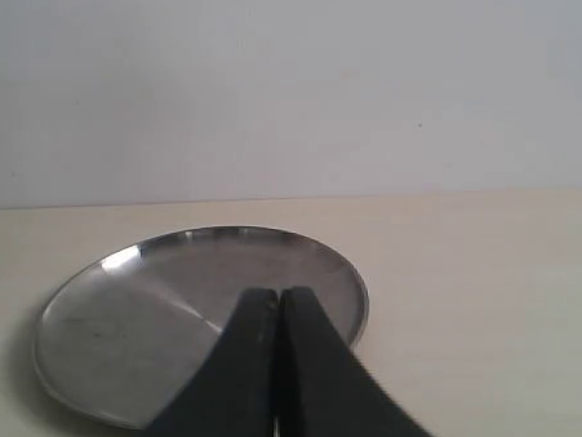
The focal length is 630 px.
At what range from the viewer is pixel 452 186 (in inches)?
27.45

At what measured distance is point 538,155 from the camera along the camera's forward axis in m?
0.678

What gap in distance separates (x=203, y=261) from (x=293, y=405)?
49.1cm

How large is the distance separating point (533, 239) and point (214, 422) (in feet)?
1.841

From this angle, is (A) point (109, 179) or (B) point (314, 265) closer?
(B) point (314, 265)

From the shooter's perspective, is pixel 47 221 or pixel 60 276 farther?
pixel 47 221

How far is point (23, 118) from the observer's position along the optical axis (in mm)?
660

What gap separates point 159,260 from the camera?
22.80 inches

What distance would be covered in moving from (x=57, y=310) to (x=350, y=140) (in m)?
0.334

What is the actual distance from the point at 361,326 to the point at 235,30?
319 mm

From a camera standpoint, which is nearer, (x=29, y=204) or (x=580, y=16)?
(x=580, y=16)

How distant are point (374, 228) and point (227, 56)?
0.737 feet

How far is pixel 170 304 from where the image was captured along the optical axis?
0.523 metres

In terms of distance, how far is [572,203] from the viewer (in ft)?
2.119

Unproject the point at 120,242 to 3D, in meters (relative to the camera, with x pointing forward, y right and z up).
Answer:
(0.631, -0.168, -0.023)

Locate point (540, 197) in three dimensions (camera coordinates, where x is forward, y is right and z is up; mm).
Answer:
(665, 256, 23)

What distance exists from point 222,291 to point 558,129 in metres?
0.388

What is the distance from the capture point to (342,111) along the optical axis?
0.654 m

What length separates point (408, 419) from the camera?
7.9 centimetres

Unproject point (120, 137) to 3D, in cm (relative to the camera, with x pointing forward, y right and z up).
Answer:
(67.1, -18.2, 8.6)

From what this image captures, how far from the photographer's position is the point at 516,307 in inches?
19.67
